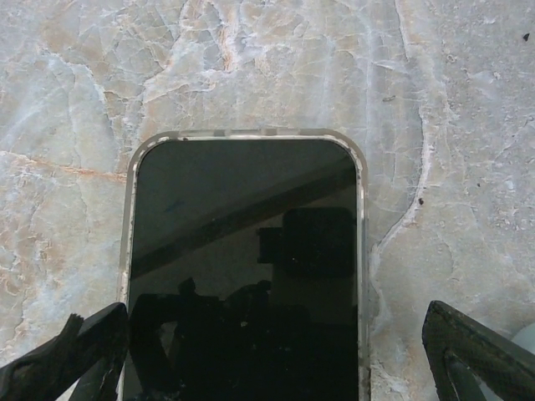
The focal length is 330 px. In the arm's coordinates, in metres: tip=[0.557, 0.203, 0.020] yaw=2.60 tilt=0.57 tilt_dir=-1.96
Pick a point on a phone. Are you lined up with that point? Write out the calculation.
Phone: at (247, 276)
Going straight down, the gripper lands at: (279, 314)
Error right in the picture ≈ -0.010 m
Error up in the picture ≈ 0.011 m
Picture right, in the arm's axes = (cos(yaw), sin(yaw)) = (cos(2.60), sin(2.60)) = (-0.857, 0.516)
Picture up, in the arm's axes = (-sin(yaw), cos(yaw)) = (-0.516, -0.857)
Move = error right × picture right + error up × picture up = -0.010 × (-0.857, 0.516) + 0.011 × (-0.516, -0.857) = (0.003, -0.015) m
Target = tip + move = (0.557, 0.203) + (0.003, -0.015) = (0.560, 0.188) m
Length of the move = √(0.003² + (-0.015)²) = 0.015 m
Lined up (within 0.02 m)? 0.015 < 0.02, so yes
